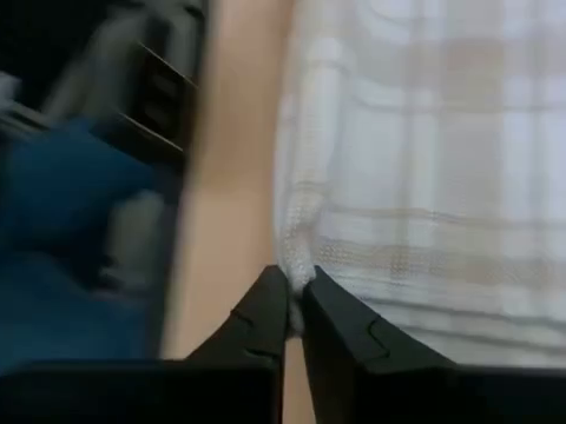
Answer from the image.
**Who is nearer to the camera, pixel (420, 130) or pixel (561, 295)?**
Pixel (561, 295)

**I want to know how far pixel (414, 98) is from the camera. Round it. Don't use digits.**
Sixteen centimetres

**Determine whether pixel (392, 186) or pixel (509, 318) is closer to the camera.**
Pixel (509, 318)

